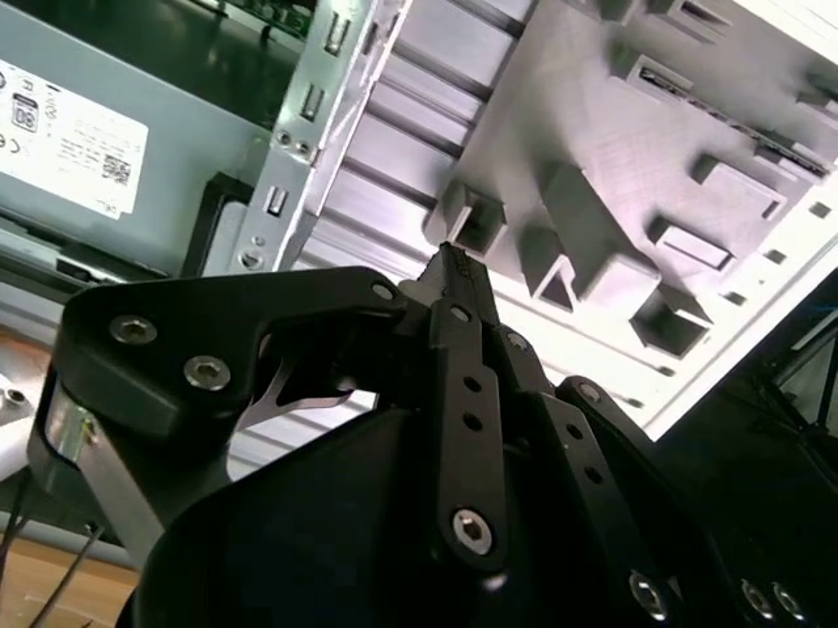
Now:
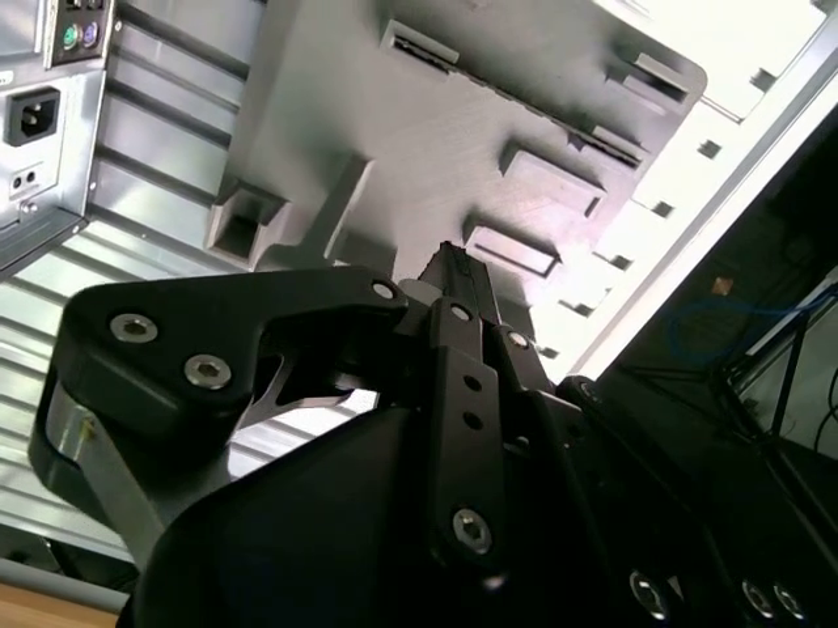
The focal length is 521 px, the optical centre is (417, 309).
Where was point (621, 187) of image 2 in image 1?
[798, 193]
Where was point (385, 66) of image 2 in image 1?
[613, 90]
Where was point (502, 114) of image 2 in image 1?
[706, 131]
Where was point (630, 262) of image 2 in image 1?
[785, 257]
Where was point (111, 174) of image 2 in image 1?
[347, 180]
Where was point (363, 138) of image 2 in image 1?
[578, 150]
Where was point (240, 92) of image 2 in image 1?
[478, 111]
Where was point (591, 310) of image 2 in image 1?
[744, 300]
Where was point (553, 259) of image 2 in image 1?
[727, 255]
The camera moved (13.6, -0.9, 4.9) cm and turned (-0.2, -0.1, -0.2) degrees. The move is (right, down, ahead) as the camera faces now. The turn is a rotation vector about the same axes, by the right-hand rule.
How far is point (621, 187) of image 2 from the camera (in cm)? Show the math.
Same point in image 1: (798, 193)
Lens distortion: small
Without the rotation = (798, 193) rotated by (0.2, 0.1, 0.2) degrees = (800, 192)
Parallax in x = 800 - 621 = 179 px
Pixels from centre = 800 - 417 = 383 px
Depth = (focal length * move right - pixels from centre * move ahead) / parallax = (521 * 13.6 - 383 * 4.9) / 179 = (7085.6 - 1876.7) / 179 = 5208.9 / 179 = 29.1 cm
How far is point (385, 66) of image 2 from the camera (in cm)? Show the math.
Same point in image 1: (613, 90)
Lens distortion: small
Without the rotation = (613, 90) rotated by (0.2, 0.1, 0.2) degrees = (615, 88)
Parallax in x = 615 - 385 = 230 px
Pixels from centre = 615 - 417 = 198 px
Depth = (focal length * move right - pixels from centre * move ahead) / parallax = (521 * 13.6 - 198 * 4.9) / 230 = (7085.6 - 970.2) / 230 = 6115.4 / 230 = 26.6 cm
